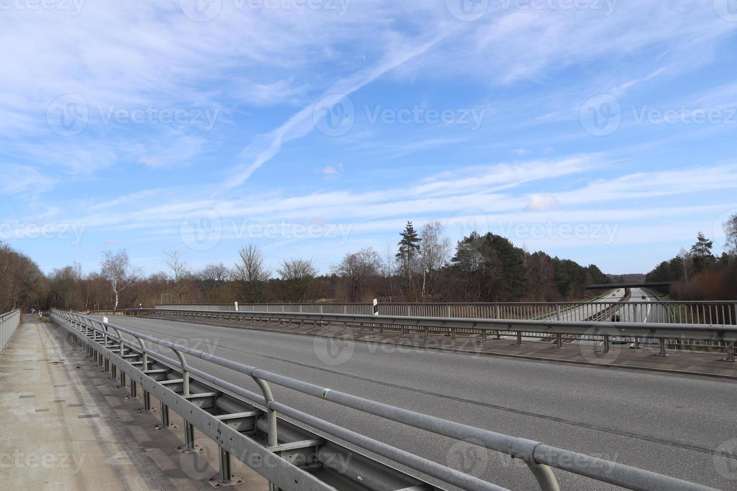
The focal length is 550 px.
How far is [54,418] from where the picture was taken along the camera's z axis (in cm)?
816

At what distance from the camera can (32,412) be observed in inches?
342

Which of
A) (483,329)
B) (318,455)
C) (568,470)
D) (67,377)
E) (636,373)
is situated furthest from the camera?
(483,329)

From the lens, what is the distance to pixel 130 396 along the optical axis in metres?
9.84

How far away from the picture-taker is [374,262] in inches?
3051

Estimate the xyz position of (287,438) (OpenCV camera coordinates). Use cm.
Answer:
(-70, 167, 472)

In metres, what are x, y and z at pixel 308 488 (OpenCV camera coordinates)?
(-0.39, 1.57, 3.51)

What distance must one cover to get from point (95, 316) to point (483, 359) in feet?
160

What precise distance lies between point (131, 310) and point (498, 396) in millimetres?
65105

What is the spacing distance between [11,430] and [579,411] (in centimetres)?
790

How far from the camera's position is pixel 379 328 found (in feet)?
67.5

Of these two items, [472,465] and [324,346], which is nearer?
[472,465]

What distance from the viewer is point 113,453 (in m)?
6.32

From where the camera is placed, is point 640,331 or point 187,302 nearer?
point 640,331

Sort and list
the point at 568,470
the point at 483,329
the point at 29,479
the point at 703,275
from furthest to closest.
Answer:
the point at 703,275, the point at 483,329, the point at 29,479, the point at 568,470

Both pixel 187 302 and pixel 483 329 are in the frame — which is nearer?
pixel 483 329

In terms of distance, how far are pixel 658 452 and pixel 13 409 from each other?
9.47 meters

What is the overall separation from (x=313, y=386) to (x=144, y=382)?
5.05m

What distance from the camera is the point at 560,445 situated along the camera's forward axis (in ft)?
20.1

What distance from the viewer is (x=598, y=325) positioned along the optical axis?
12641 millimetres

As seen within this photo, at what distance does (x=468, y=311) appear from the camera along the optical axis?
66.6 ft

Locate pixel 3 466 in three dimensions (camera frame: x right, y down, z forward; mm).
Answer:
(-3959, 2397, 5922)

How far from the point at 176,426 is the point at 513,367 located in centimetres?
725
